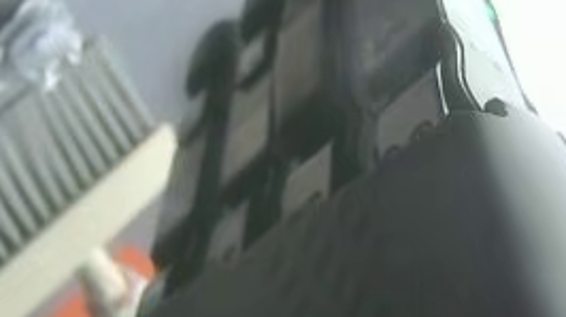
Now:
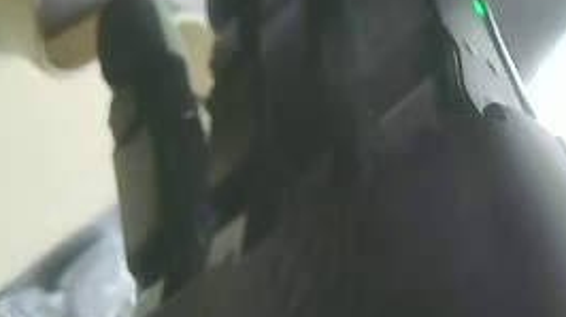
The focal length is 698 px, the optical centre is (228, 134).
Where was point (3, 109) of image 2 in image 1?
out of view
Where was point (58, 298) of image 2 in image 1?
out of view
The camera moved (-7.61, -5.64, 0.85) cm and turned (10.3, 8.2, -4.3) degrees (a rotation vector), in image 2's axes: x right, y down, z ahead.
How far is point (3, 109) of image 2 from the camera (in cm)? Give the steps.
Same point in image 1: out of view, so can't triangulate
Depth: about 21.2 cm
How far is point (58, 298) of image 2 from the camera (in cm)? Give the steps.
Same point in image 1: out of view, so can't triangulate
Depth: about 28.2 cm
